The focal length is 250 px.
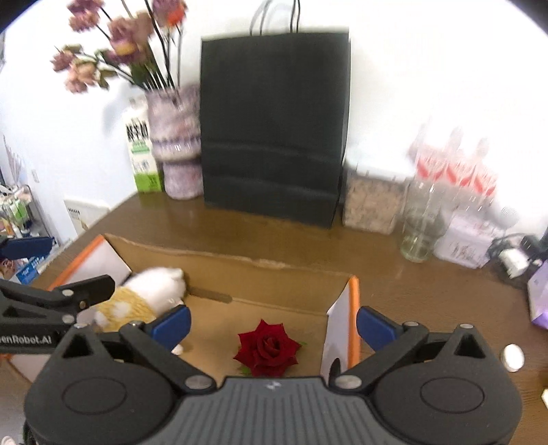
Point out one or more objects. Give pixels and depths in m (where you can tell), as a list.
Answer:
- open cardboard box [274, 274]: 0.267 m
- glass jar [421, 223]
- flower vase [176, 144]: 0.435 m
- red rose [268, 347]: 0.221 m
- black paper bag [274, 127]: 0.370 m
- grain-filled container [372, 202]: 0.391 m

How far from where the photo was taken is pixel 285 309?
29.5 cm

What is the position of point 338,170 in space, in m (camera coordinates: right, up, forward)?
(0.098, 0.117, 0.371)

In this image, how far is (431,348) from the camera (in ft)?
0.250

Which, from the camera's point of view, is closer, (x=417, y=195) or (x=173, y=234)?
(x=417, y=195)

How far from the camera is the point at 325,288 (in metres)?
0.264

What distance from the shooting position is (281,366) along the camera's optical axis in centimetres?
22.1

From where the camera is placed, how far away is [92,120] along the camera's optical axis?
60.5 cm

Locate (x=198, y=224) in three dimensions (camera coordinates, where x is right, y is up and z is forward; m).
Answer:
(-0.140, 0.041, 0.448)

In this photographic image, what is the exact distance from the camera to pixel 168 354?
2.63 inches

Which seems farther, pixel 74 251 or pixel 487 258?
pixel 74 251

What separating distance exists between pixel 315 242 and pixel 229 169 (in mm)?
200

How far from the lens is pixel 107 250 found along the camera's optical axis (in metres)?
0.297

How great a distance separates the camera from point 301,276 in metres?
0.261

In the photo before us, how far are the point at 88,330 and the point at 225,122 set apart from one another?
402 millimetres

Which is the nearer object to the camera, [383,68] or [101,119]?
[383,68]

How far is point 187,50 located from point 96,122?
0.447 m

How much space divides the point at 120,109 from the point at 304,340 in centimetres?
74.7
